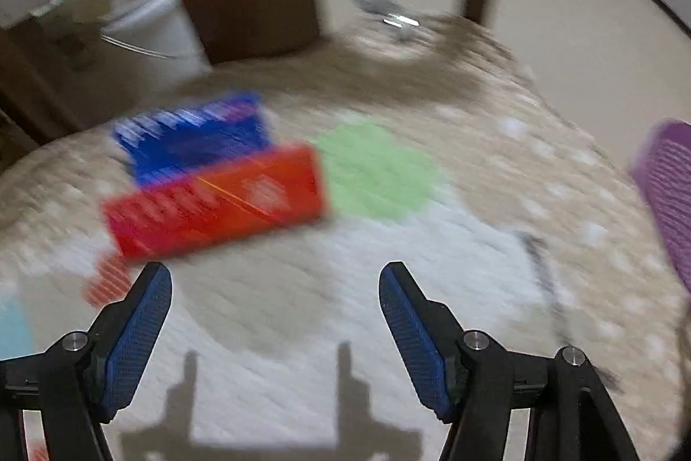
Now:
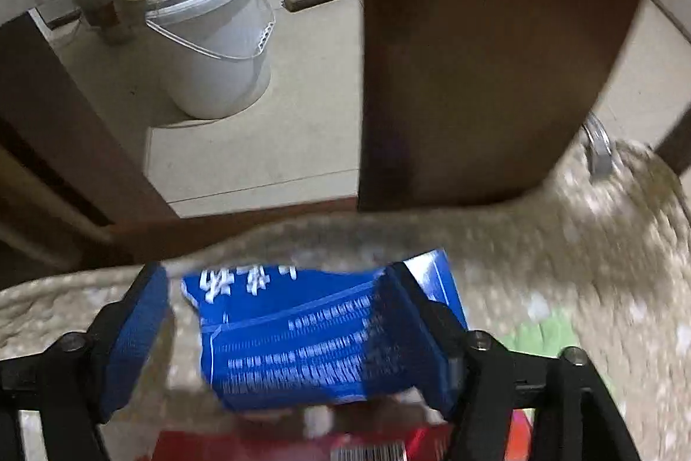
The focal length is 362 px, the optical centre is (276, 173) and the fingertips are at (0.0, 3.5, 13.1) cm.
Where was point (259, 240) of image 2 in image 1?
[156, 96]
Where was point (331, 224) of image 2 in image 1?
[194, 78]
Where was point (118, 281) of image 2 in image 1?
[85, 140]
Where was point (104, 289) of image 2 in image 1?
[77, 147]
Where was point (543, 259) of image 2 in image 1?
[345, 87]
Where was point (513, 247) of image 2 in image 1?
[319, 81]
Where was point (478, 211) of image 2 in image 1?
[284, 60]
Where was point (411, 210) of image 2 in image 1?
[239, 65]
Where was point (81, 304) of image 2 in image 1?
[67, 161]
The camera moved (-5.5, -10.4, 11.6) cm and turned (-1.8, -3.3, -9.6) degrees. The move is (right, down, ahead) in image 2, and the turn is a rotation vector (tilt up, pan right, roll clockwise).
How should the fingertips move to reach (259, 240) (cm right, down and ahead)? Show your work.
In image 1: (156, 96)
Lens distortion: small
Corrected for the turn = (156, 96) rotated by (1.8, 3.3, 9.6) degrees = (193, 68)
Shift in y = 68 - 240 = -172 px
Pixels from centre = 68 - 173 = -105 px
Depth = (focal length · move down - pixels from centre · move ahead) / shift = (362 · (-10.4) - (-105) · 11.6) / (-172) = (-3764.8 - (-1218)) / (-172) = -2546.8 / (-172) = 14.8 cm
Right of the camera = (x - centre x) · depth / focal length = (259 - 276) · 14.8 / 362 = -0.7 cm
Down from the camera = (y - centre y) · depth / focal length = (240 - 173) · 14.8 / 362 = 2.7 cm
From the fingertips = (right, down, depth) - fingertips = (-0.7, 2.7, 14.8) - (0.0, 3.5, 13.1) = (-0.7, -0.8, 1.7) cm
Between the fingers? no
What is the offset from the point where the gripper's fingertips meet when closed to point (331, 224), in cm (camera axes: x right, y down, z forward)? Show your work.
In image 1: (194, 78)
Lens distortion: small
Corrected for the turn = (194, 78) rotated by (1.8, 3.3, 9.6) degrees = (233, 56)
Shift in y = 56 - 224 = -168 px
Pixels from centre = 56 - 173 = -117 px
Depth = (focal length · move down - pixels from centre · move ahead) / shift = (362 · (-10.4) - (-117) · 11.6) / (-168) = (-3764.8 - (-1357.2)) / (-168) = -2407.6 / (-168) = 14.3 cm
Right of the camera = (x - centre x) · depth / focal length = (331 - 276) · 14.3 / 362 = 2.2 cm
Down from the camera = (y - centre y) · depth / focal length = (224 - 173) · 14.3 / 362 = 2.0 cm
From the fingertips = (right, down, depth) - fingertips = (2.2, 2.0, 14.3) - (0.0, 3.5, 13.1) = (2.2, -1.5, 1.2) cm
Between the fingers? no
